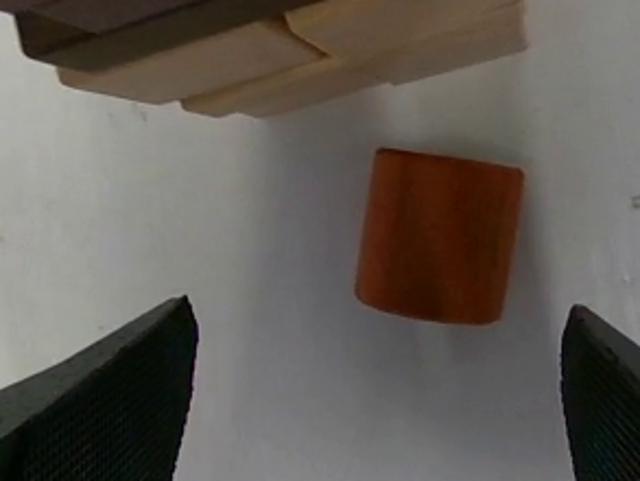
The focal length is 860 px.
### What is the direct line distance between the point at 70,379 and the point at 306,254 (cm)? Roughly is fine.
About 8 centimeters apart.

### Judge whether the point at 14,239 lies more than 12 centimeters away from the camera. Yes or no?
Yes.

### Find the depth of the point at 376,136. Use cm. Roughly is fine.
About 18 centimeters from the camera.

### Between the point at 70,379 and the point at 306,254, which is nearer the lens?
The point at 70,379 is nearer the lens.

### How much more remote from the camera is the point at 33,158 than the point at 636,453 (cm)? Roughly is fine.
The gap is 10 centimeters.

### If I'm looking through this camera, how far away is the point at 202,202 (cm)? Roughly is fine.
Estimated at 19 centimeters.

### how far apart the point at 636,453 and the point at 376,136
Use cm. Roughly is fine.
I'd say 10 centimeters.

